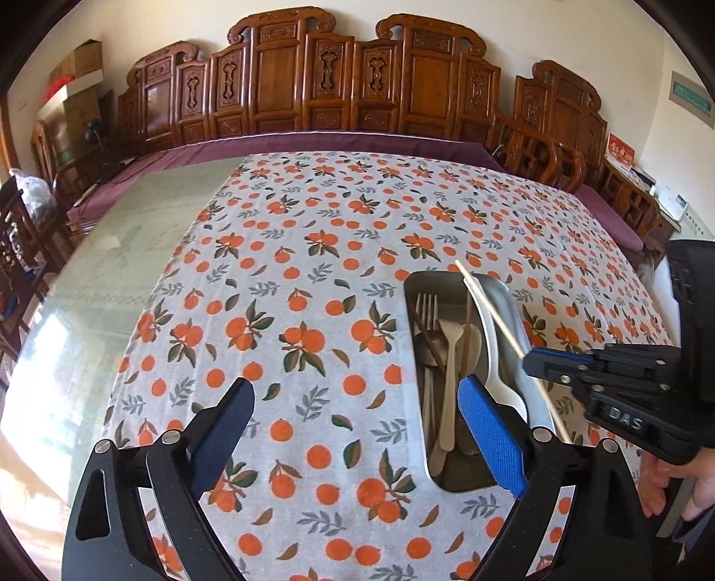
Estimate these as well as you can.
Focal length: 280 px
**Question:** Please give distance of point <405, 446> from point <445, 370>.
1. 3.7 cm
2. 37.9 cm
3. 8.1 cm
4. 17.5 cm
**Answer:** 3

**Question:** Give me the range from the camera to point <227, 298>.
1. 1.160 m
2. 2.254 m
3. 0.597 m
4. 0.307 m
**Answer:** 4

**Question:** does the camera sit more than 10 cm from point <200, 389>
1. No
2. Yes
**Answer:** 2

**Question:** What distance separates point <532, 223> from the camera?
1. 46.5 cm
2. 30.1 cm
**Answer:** 1

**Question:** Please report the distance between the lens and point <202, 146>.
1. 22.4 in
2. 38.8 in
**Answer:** 2

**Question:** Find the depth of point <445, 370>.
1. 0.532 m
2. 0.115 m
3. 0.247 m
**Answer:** 3

